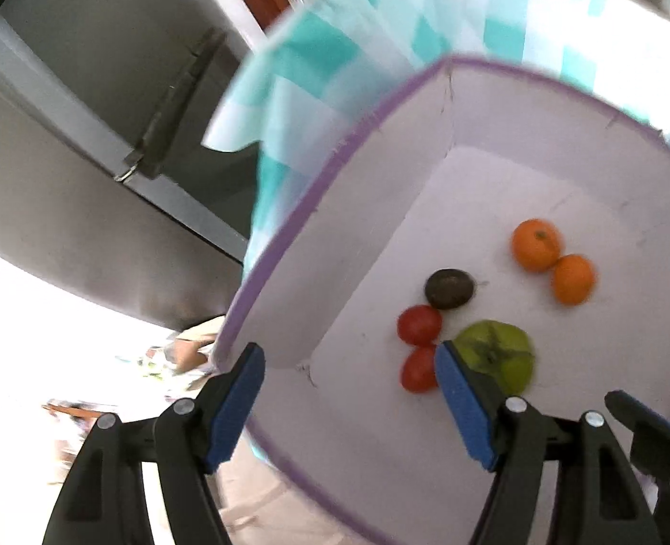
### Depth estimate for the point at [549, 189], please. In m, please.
0.238

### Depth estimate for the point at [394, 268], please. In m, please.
0.282

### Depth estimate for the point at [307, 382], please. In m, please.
0.263

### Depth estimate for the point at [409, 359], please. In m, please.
0.222

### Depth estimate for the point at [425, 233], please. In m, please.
0.284

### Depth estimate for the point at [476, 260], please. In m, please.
0.256

